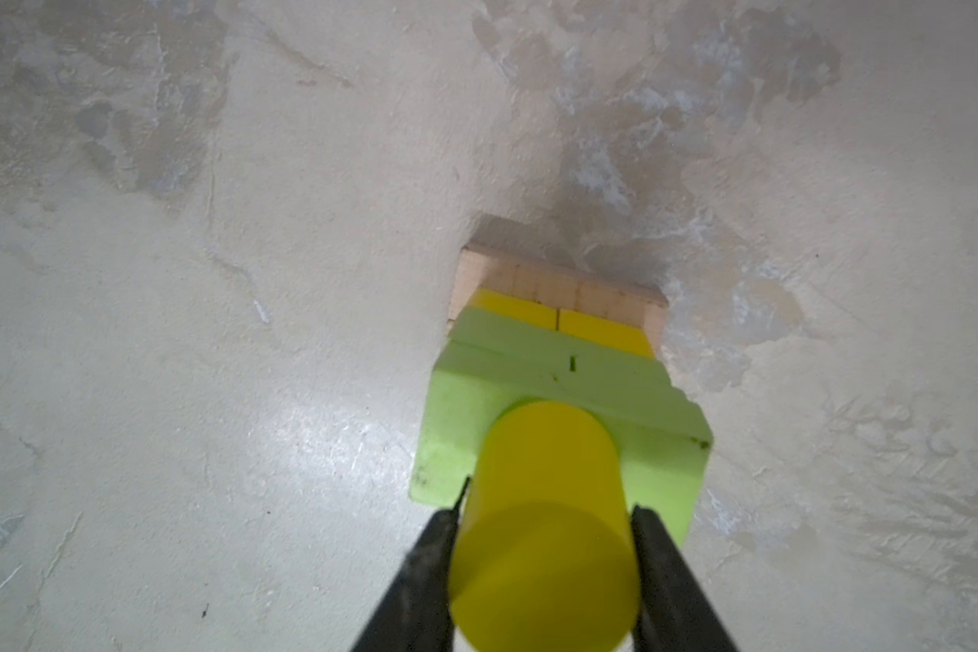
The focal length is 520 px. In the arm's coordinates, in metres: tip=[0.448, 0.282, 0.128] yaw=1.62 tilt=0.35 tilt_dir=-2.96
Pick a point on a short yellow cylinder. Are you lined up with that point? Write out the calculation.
Short yellow cylinder: at (548, 579)
Where the gripper would land: (539, 549)
Gap right in the picture ≈ 0.001 m
Gap up in the picture ≈ 0.006 m (measured parallel to the ground, though from here the point appears below the landing spot)
Picture right, in the arm's axes = (cos(yaw), sin(yaw)) = (cos(1.62), sin(1.62)) = (-0.049, 0.999)
Picture up, in the arm's axes = (-sin(yaw), cos(yaw)) = (-0.999, -0.049)
Move = gap right · picture right + gap up · picture up = 0.001 · (-0.049, 0.999) + 0.006 · (-0.999, -0.049) = (-0.006, 0.001) m
Target = tip + move = (0.448, 0.282) + (-0.006, 0.001) = (0.442, 0.283) m
Length of the move = √((-0.006)² + 0.001²) = 0.006 m
Lined up (within 0.02 m)? 0.006 < 0.02, so yes
